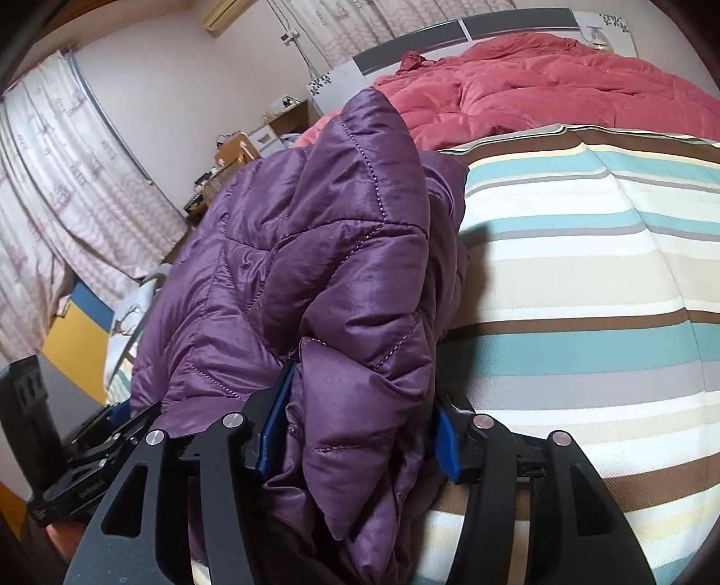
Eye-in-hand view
What distance is there between the spot at pixel 375,479 and the spot at pixel 174,252?
[1] 915 cm
[2] 425 cm
[3] 1970 cm
[4] 197 cm
Answer:
[4]
Who is nearer to the camera, the spot at pixel 128,250 or the spot at pixel 375,479?
[1] the spot at pixel 375,479
[2] the spot at pixel 128,250
Answer:
[1]
Please tell me the depth of the spot at pixel 195,383 as seen from the camera.
[1] 12 cm
[2] 7 cm
Answer:
[1]
Which is the more distant of the spot at pixel 393,509 and the spot at pixel 174,252?
[1] the spot at pixel 393,509
[2] the spot at pixel 174,252
Answer:
[2]
I want to know how far the spot at pixel 486,264 is from the camera.
[1] 9 cm
[2] 16 cm
Answer:
[2]
How far does the spot at pixel 371,230 lie from the point of view of this shot?
[1] 4 cm
[2] 8 cm
[3] 15 cm
Answer:
[2]
What's the spatial distance between the spot at pixel 128,250 and the spot at pixel 195,383?
[1] 495 cm
[2] 291 cm
[3] 171 cm
Answer:
[3]
